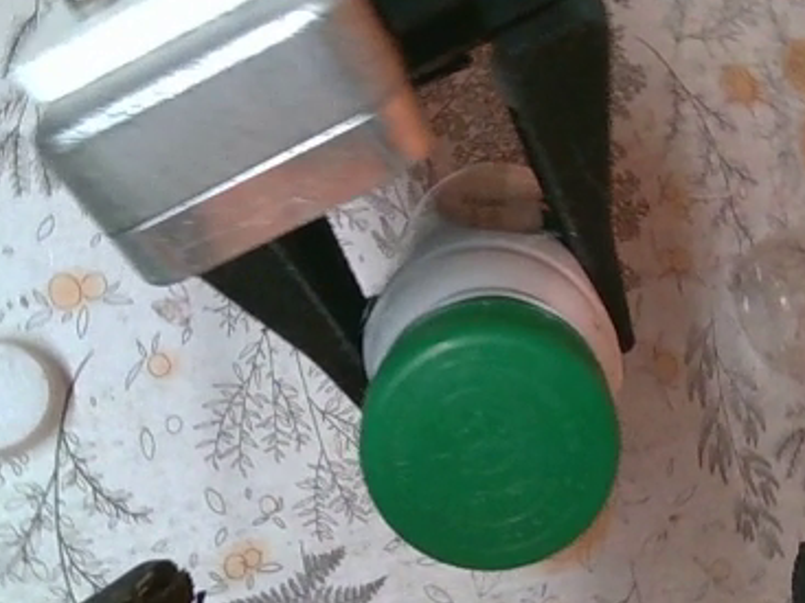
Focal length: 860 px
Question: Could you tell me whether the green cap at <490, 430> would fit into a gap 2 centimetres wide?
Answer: no

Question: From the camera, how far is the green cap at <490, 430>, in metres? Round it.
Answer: 0.12 metres

